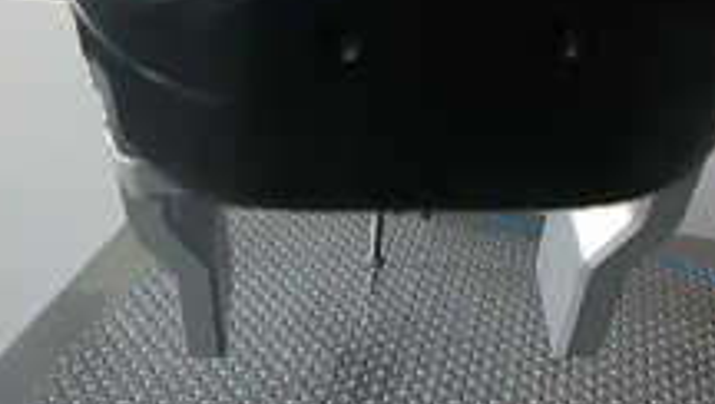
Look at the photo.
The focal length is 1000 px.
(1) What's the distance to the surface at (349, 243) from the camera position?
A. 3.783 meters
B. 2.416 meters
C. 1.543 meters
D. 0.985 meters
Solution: D.
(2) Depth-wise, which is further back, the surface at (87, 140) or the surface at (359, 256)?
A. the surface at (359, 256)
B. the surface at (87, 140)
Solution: B.
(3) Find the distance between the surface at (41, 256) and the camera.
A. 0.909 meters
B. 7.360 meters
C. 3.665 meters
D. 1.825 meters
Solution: D.
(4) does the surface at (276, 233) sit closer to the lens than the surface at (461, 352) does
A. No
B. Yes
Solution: A.
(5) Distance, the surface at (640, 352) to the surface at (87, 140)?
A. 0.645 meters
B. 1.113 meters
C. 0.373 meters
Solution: B.
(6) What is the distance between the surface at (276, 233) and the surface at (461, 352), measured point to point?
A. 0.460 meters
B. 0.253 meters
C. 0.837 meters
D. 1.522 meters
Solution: B.
